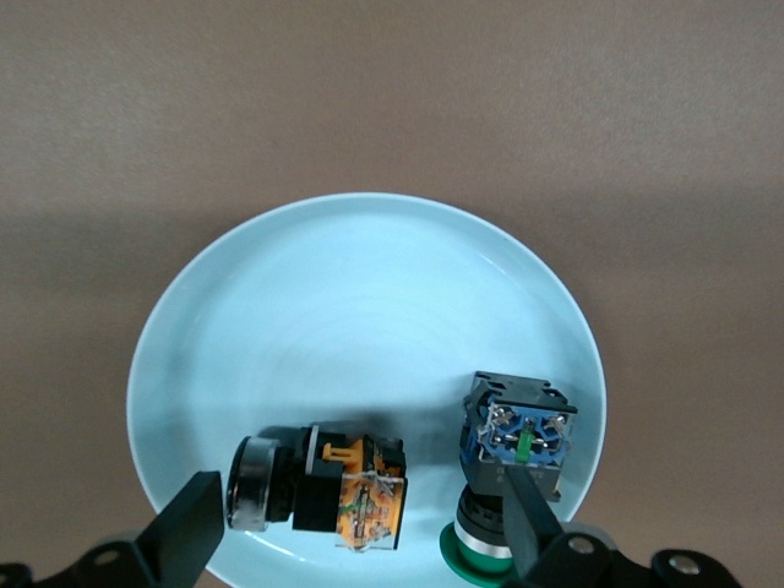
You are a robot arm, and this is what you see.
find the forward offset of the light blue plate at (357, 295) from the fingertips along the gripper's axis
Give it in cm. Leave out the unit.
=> 3.2
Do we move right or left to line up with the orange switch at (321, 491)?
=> left
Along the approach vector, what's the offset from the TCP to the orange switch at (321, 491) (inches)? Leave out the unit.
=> 0.5
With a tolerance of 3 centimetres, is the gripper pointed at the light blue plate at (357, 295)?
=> no
